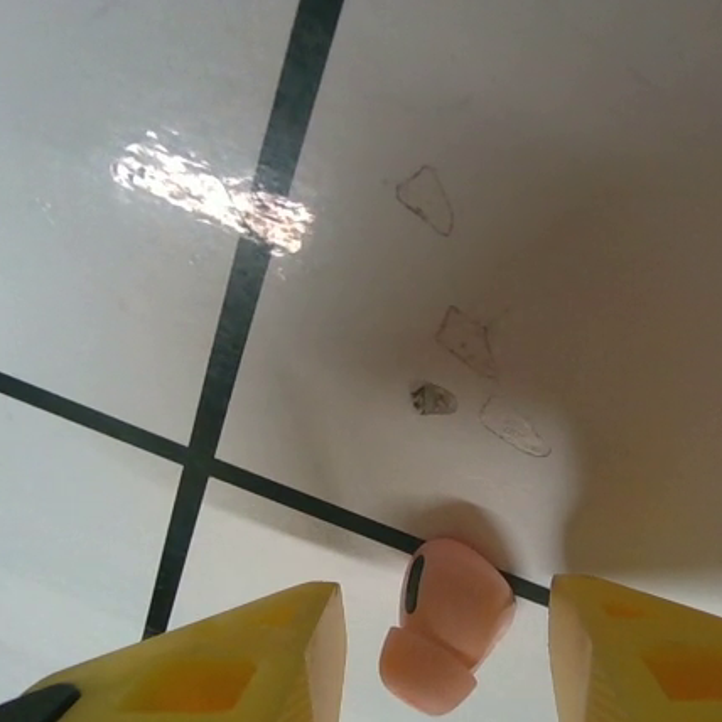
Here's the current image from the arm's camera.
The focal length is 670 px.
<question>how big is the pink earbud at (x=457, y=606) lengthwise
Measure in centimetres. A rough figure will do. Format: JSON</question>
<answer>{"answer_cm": 2}</answer>
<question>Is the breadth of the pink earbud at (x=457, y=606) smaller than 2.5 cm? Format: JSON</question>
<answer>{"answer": true}</answer>
